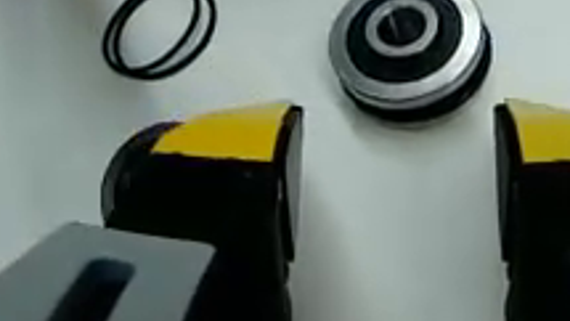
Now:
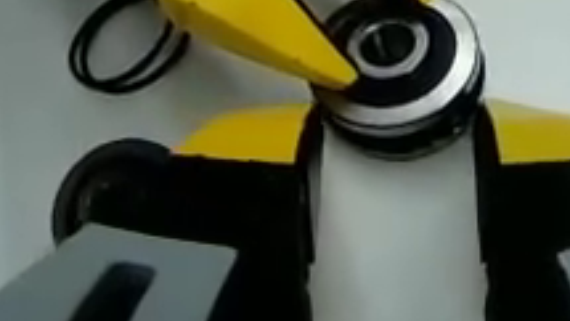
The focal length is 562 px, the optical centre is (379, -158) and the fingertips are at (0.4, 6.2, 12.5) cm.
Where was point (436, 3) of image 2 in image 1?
out of view
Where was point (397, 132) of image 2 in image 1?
[409, 105]
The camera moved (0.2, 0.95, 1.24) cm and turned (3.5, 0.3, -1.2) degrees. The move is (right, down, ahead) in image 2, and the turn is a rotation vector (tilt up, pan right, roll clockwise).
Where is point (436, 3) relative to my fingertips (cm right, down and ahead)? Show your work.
In image 1: out of view, so can't triangulate
Estimated depth ~ 13.2 cm
Right of the camera = (x - centre x) * depth / focal length = (436 - 379) * 13.2 / 562 = 1.3 cm
Down from the camera = (y - centre y) * depth / focal length = (3 - (-158)) * 13.2 / 562 = 3.8 cm
Offset = (right, down, depth) - fingertips = (1.3, 3.8, 13.2) - (0.4, 6.2, 12.5) = (0.9, -2.4, 0.7) cm
Would the fingertips close on that exact spot? no
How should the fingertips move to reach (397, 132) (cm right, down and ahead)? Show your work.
In image 1: (409, 105)
Lens distortion: too large to triangulate
Estimated depth ~ 11.2 cm
Right of the camera ~ 0.4 cm
Down from the camera ~ 6.4 cm
Offset = (right, down, depth) - fingertips = (0.4, 6.4, 11.2) - (0.4, 6.2, 12.5) = (0.0, 0.2, -1.3) cm
Would the fingertips close on that exact spot? yes
